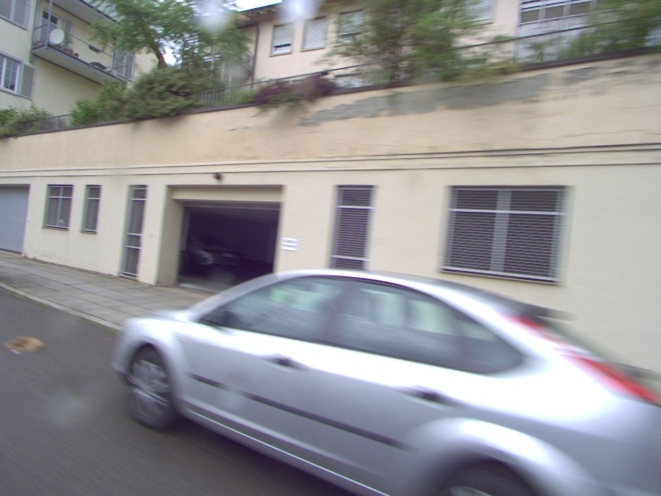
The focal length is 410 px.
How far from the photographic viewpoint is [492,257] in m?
13.7

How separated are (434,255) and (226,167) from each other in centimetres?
522

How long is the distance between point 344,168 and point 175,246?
18.0ft

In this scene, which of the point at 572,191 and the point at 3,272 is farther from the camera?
the point at 3,272

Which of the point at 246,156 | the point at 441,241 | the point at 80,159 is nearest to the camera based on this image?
the point at 441,241

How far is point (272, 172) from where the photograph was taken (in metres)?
8.66

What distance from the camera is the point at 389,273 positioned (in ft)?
23.7

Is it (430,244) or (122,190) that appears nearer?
(430,244)

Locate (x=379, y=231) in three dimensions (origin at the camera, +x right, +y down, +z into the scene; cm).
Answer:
(88, -28, 739)

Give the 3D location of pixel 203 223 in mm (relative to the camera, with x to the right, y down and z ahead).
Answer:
(-6336, -1156, 20273)

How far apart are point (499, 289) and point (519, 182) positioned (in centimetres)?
158

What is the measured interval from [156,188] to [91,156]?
338 centimetres

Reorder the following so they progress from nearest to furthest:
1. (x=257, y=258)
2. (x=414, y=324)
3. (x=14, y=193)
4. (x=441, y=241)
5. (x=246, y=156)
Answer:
1. (x=414, y=324)
2. (x=441, y=241)
3. (x=246, y=156)
4. (x=14, y=193)
5. (x=257, y=258)

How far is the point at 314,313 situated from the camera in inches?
170

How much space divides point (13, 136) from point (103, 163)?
598 centimetres

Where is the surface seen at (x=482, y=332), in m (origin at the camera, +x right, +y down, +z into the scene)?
(0.84, 0.45, 2.27)

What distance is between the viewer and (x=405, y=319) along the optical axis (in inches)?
132

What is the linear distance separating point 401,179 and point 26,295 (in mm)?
7695

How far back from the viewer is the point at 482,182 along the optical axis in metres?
6.62

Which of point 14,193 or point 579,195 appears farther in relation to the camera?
point 14,193

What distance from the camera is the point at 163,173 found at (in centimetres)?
1044

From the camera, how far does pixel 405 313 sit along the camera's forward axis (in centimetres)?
347

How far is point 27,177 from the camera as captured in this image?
46.5ft
